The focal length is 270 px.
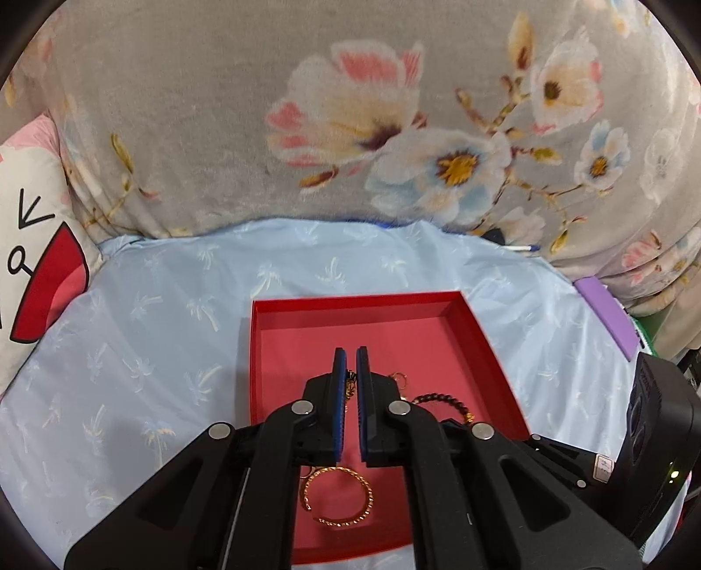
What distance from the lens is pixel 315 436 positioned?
0.227 feet

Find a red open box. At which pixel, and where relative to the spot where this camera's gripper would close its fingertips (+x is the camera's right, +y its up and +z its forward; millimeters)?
[351,303], offset (1, 15, 155)

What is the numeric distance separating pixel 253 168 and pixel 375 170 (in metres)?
0.164

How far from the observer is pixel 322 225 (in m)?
0.400

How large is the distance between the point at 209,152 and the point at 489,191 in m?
0.417

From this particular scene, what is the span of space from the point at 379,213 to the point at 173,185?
1.031ft

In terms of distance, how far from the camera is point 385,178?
355mm

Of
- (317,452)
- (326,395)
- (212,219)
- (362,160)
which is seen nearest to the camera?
(317,452)

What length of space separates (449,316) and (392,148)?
22.8 centimetres

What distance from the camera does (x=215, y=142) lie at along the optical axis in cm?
27.0

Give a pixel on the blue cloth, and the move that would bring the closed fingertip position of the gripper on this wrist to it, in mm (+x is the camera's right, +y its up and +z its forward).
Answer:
(154, 329), offset (-226, -17, 117)

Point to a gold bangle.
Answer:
(338, 496)

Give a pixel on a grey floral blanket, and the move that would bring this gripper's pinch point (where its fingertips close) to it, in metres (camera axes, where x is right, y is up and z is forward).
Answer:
(351, 110), offset (0.001, 0.236, 0.134)

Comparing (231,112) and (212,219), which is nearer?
(231,112)

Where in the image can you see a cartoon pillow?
(35, 246)

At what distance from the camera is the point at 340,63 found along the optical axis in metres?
0.214

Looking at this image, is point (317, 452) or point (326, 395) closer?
point (317, 452)

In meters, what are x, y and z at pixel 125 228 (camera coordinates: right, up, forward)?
(-0.383, 0.096, 0.333)

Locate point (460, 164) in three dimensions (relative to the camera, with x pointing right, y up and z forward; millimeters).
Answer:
(156, 170, 334)

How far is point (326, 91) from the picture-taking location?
242mm

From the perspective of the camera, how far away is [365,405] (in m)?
0.080

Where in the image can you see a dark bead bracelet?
(443, 398)

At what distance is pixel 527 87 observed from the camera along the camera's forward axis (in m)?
0.219
